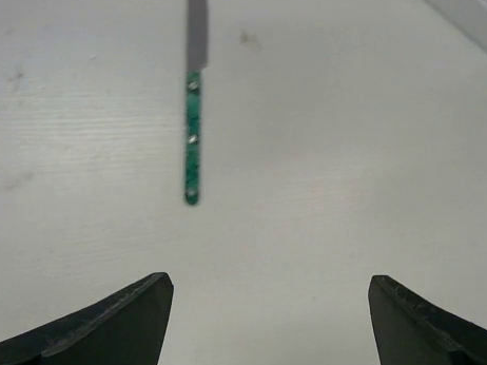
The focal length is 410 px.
1. Along the direction of approach, how far does the teal knife lie ahead of the tips? Answer in a sentence.
Measured along the approach axis, the fingertips are short of the teal knife by 0.295 m.
2. distance left right from fingers to the teal knife? Answer in a sentence.
Centering the tool tip on the teal knife calls for a sideways translation of 0.074 m to the left.
